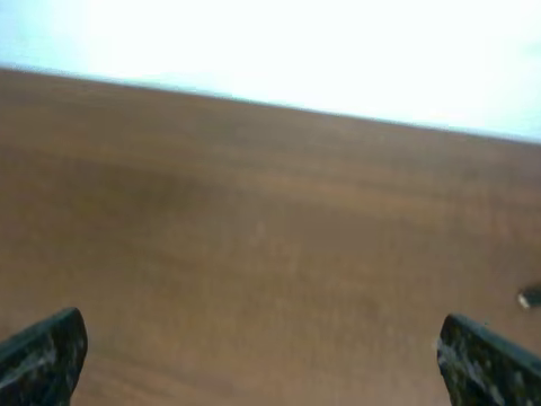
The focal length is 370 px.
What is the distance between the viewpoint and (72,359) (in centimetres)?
8.7

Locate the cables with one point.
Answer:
(535,296)

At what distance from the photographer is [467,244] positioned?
41.9cm

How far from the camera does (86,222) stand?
0.462 meters

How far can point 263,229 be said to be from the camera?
1.454ft

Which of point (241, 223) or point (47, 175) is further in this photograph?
point (47, 175)

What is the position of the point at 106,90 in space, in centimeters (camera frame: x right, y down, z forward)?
(-26.3, -18.0, 57.9)

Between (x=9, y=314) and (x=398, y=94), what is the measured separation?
0.536 m

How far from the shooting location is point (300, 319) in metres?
0.388

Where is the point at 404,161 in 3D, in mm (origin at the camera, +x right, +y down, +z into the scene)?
(174, -54, 480)

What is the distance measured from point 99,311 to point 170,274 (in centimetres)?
8.6

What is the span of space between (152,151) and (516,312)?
0.478 m

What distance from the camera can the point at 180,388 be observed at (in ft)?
1.187

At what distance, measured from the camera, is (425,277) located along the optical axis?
40.3 cm

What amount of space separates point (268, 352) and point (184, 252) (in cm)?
15.1

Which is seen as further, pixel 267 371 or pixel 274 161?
pixel 274 161

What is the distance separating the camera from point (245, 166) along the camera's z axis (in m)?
0.491

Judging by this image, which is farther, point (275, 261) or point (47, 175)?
point (47, 175)
